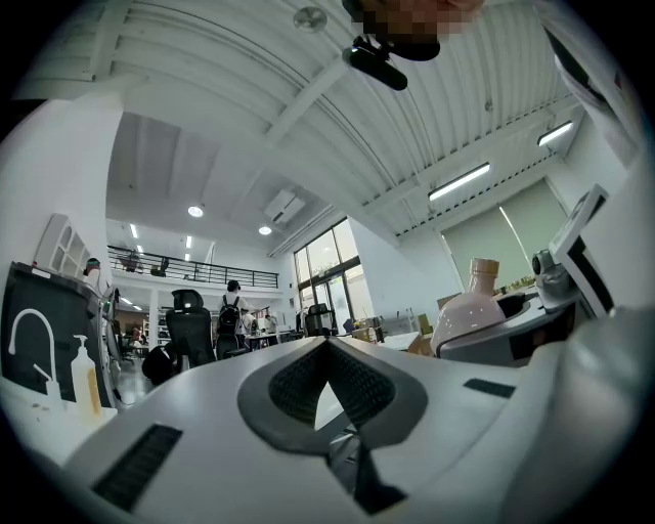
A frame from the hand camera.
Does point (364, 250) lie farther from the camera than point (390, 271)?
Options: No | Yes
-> Yes
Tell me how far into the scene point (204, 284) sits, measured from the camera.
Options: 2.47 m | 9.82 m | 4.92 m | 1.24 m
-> 4.92 m
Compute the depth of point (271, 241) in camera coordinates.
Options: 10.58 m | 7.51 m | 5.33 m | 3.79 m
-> 7.51 m
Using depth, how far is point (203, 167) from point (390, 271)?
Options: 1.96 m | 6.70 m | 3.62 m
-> 6.70 m
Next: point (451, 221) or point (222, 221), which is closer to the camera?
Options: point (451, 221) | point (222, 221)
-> point (451, 221)
